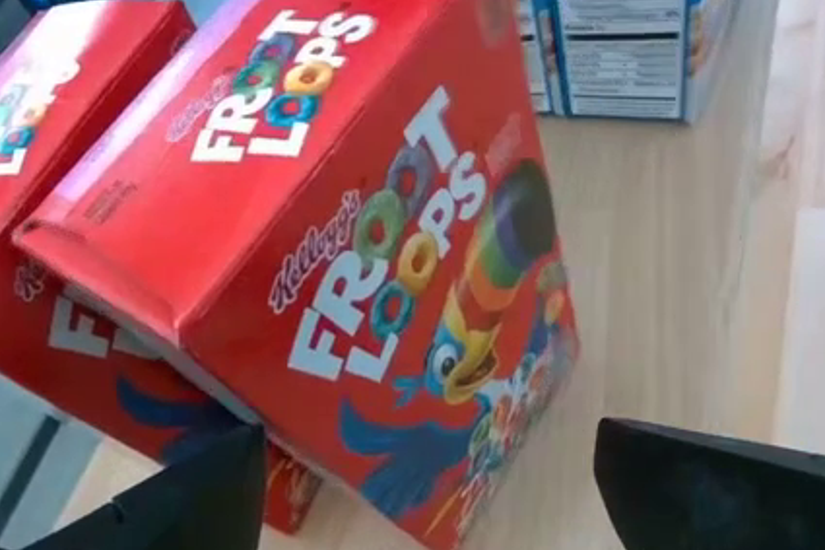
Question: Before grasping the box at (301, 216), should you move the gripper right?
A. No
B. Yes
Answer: A

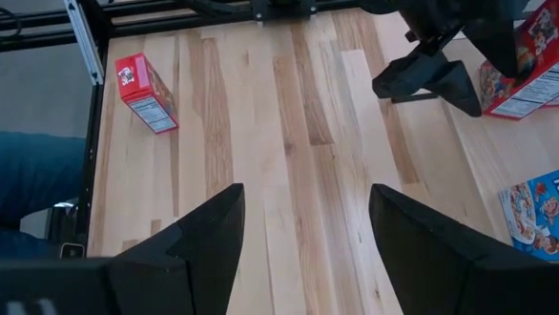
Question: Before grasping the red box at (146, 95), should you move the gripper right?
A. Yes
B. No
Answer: B

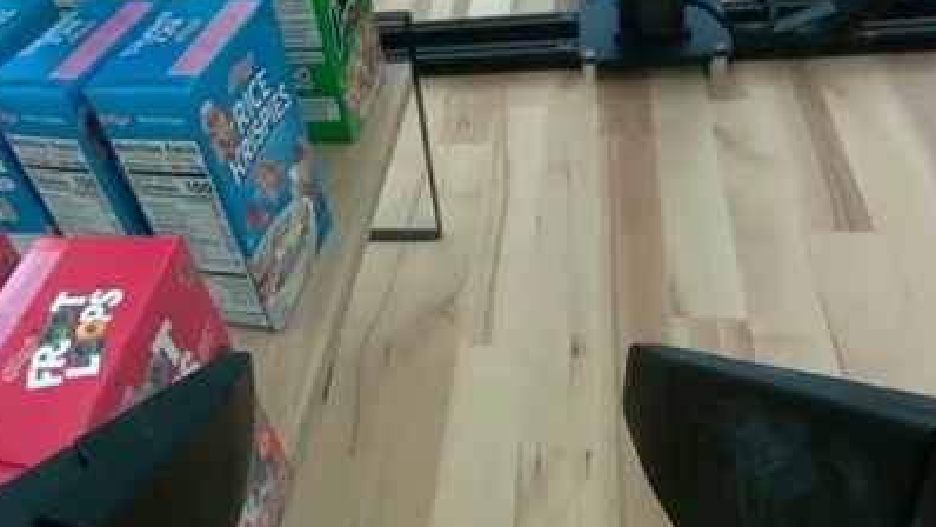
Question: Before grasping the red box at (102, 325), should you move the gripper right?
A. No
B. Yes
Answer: A

